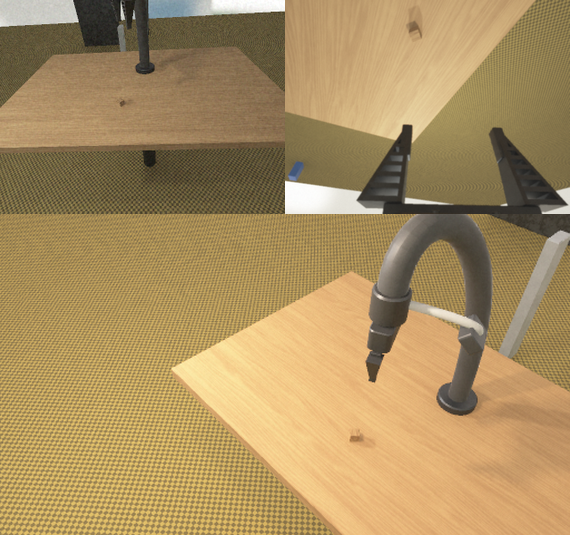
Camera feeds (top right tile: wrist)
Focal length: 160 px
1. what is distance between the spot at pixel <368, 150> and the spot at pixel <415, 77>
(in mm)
~2210 millimetres
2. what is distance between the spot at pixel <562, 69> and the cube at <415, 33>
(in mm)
~1483 millimetres
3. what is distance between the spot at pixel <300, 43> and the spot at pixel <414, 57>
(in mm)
~266 millimetres
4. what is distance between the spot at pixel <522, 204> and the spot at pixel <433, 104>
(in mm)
~430 millimetres
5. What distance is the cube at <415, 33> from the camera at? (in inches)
~13.0 inches
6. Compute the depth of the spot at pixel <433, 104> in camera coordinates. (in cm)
~51.8 centimetres
